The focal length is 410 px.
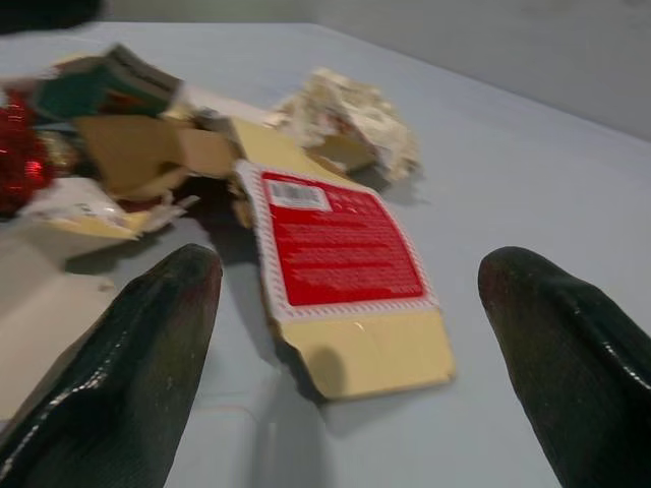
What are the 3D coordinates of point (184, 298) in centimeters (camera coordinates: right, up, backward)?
(-2.6, -1.1, -7.7)

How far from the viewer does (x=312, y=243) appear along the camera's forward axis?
0.634ft

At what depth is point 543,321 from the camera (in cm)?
7.5

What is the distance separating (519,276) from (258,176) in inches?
5.86

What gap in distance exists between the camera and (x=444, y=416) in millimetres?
165

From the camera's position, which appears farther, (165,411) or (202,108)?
(202,108)

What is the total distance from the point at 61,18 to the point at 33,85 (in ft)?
0.458

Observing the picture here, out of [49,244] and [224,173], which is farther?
[224,173]

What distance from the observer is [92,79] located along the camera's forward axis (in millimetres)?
239

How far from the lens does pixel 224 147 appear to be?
23.6 cm

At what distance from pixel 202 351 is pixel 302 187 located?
13.7 cm

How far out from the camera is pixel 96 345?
0.062 meters

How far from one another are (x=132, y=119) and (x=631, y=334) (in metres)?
0.272

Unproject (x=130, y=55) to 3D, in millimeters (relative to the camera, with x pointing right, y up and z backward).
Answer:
(-108, 102, -229)

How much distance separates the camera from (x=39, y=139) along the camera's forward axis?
217 millimetres

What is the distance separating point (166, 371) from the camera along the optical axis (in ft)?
0.227

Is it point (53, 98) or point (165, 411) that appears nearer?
point (165, 411)

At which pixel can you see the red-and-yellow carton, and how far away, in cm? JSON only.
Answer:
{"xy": [342, 239], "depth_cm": 20.3}
